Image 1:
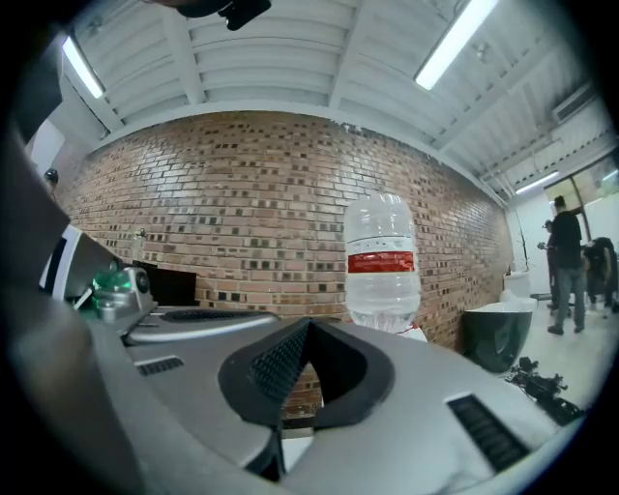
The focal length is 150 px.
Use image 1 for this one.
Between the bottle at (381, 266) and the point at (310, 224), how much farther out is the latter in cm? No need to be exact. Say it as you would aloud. Fifty centimetres
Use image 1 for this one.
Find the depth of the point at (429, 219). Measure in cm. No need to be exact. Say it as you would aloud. One hundred seven centimetres
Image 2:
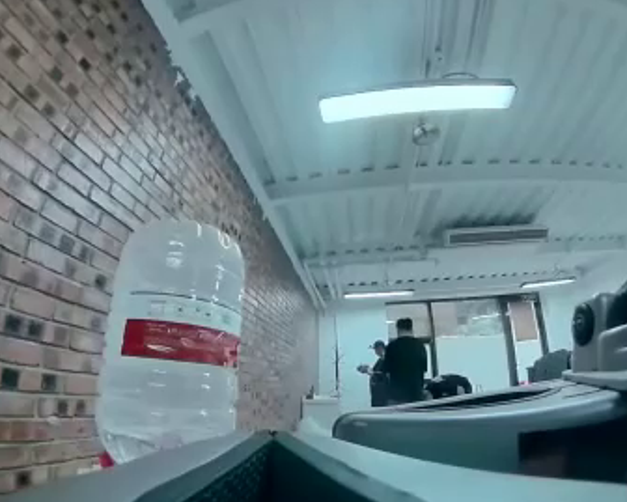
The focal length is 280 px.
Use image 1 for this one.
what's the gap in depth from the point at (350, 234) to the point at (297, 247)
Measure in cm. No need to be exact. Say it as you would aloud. Thirty-six centimetres
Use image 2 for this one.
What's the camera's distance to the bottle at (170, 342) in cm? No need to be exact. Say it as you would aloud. Thirty-four centimetres
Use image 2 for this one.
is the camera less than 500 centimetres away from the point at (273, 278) Yes
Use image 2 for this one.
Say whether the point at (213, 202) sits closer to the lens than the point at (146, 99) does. No
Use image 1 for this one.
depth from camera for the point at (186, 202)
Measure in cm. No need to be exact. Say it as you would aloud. Seventy-five centimetres
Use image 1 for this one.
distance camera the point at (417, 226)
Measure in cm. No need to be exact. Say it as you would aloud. One hundred two centimetres
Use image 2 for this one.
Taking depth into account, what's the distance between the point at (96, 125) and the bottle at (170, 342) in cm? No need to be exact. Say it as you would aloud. Seventy-eight centimetres
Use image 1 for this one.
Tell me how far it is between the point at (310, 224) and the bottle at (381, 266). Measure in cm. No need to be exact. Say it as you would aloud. Fifty-five centimetres
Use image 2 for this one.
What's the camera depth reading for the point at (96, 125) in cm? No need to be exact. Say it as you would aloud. Sixty-nine centimetres
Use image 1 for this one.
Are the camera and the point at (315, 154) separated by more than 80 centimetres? Yes
